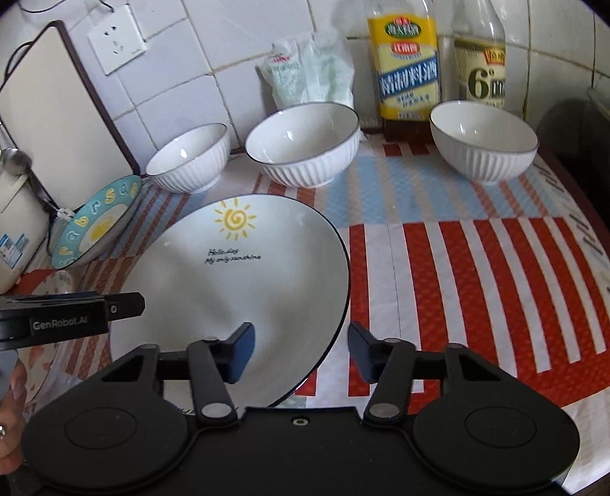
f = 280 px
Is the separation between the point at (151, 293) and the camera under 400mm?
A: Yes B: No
A
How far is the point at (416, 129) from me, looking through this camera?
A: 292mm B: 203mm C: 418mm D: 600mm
A
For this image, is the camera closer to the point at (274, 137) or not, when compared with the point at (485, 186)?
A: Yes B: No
B
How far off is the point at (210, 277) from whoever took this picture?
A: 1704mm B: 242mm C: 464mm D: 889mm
B
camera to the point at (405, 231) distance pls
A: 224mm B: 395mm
A
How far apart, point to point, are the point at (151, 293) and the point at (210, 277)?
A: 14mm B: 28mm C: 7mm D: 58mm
D
